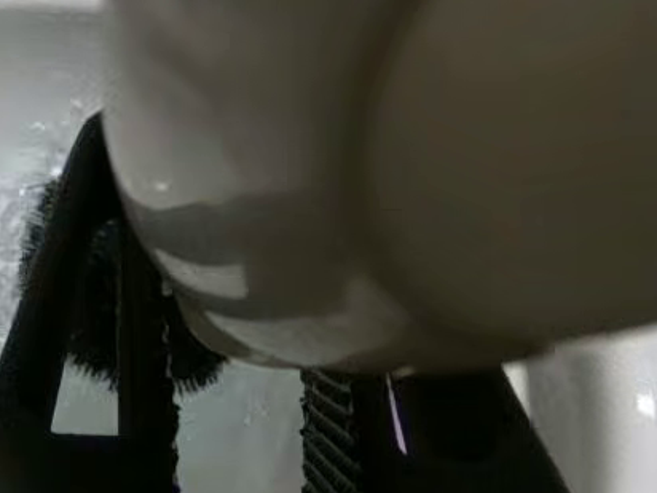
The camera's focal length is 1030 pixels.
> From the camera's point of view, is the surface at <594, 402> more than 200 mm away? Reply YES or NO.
YES
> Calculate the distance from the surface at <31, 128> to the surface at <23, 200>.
38 mm
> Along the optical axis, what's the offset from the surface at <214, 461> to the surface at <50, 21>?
-96 mm
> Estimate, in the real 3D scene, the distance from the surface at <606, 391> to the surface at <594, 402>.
5 mm
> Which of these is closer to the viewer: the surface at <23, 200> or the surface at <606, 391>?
the surface at <606, 391>
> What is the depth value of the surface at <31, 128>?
356 mm
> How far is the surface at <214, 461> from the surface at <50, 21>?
183 mm
